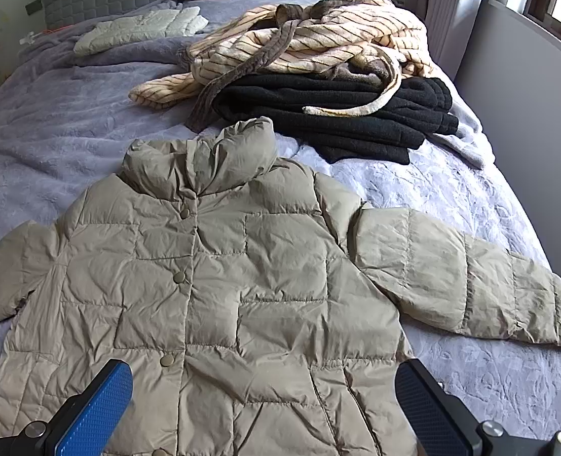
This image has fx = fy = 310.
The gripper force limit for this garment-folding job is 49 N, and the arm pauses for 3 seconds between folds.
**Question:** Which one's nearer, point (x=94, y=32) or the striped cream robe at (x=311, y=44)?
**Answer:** The striped cream robe at (x=311, y=44).

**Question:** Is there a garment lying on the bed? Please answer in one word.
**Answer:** Yes.

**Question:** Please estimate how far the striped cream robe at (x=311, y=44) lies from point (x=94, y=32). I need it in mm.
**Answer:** Straight line: 966 mm.

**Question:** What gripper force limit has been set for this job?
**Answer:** The gripper force limit is set to 49 N.

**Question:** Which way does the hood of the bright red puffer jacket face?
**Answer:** The puffer jacket is beige rather than bright red, and it has a high collar with no hood visible.

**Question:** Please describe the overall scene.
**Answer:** A quilted jacket is spread out on a bed with a greyish-lavender cover, its front facing up. Behind it lies a pile of folded dark fabric and a striped, soft-looking item, with another pale quilted item farther back. Parts of a gripper with blue inner surfaces appear at the lower edge of the view.

